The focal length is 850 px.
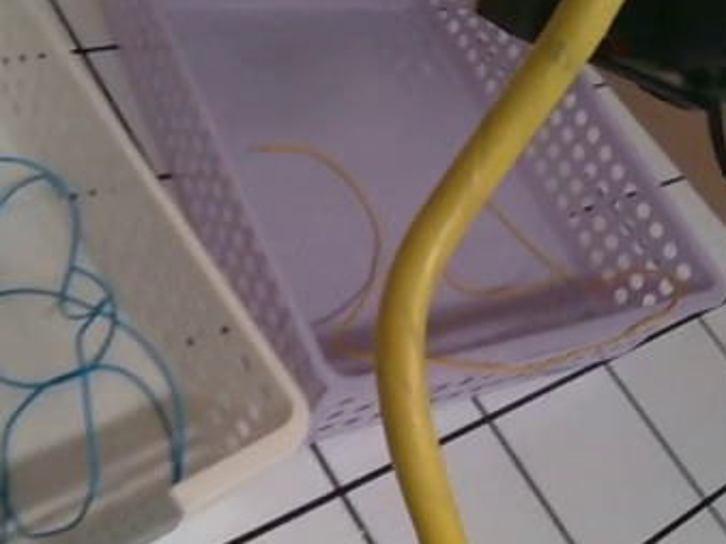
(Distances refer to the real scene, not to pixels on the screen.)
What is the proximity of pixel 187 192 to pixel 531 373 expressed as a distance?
207 mm

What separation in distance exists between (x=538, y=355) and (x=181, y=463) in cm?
17.1

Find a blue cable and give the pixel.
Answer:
(78, 289)

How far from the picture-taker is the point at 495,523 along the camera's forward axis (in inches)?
16.46

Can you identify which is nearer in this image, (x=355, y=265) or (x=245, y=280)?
(x=245, y=280)

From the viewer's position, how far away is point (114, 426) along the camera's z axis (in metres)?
0.38

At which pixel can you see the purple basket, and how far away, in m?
[196, 106], 0.402 m

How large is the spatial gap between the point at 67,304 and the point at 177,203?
8.7cm

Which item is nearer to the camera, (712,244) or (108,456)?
(108,456)

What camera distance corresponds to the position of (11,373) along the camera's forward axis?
1.228 ft

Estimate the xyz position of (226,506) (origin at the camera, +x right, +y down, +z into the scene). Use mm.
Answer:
(-61, 105, 375)

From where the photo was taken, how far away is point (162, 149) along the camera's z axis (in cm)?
47.1

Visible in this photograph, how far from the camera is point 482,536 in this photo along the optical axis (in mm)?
411

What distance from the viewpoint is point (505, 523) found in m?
0.42

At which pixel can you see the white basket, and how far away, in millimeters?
[153,289], 384 millimeters

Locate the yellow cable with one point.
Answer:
(417, 342)

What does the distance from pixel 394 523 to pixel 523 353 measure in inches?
4.01

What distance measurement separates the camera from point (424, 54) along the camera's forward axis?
620 mm

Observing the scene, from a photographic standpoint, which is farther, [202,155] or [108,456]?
[202,155]

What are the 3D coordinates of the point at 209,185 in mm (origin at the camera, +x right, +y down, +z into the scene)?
(-73, -40, 409)

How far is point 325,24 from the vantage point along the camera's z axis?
59.9cm
